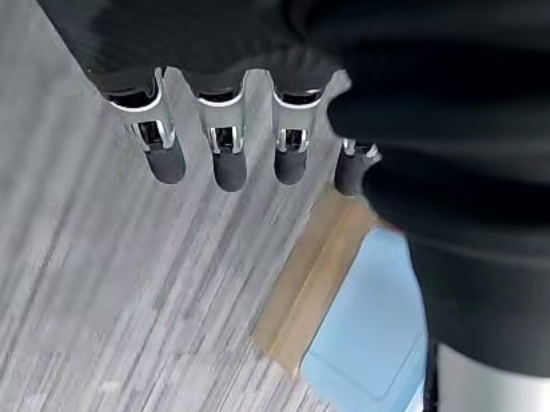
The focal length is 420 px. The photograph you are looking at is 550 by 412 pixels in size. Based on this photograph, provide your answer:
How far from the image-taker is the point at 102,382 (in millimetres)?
750

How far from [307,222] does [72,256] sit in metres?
0.540

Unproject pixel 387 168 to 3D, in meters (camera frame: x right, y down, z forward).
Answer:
(0.018, -0.006, 0.071)

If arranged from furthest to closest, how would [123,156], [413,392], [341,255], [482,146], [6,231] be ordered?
[341,255] > [413,392] > [123,156] > [6,231] > [482,146]

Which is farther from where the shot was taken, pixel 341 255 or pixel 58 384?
pixel 341 255

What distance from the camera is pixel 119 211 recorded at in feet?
2.191

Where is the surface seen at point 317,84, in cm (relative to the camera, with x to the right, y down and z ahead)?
(1.2, -3.4, 12.9)

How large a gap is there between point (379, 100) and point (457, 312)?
0.112 ft

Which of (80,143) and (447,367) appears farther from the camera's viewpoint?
(80,143)

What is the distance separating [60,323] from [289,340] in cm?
50.8

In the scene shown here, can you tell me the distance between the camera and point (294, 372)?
3.034 ft

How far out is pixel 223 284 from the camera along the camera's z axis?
2.893 ft

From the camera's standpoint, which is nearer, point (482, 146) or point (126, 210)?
point (482, 146)

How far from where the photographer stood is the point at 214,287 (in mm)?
866

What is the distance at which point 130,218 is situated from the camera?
2.243ft

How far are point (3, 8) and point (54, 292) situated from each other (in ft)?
1.266

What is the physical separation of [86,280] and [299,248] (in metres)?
0.502

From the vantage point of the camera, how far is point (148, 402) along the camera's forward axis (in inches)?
33.39

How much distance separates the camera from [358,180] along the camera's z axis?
16.3 centimetres

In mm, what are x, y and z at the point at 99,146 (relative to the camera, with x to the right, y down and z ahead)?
(-256, -86, 616)

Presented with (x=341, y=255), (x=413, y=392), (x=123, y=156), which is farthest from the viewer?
(x=341, y=255)

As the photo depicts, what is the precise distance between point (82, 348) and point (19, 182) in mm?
318

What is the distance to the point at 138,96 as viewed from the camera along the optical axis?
125 mm
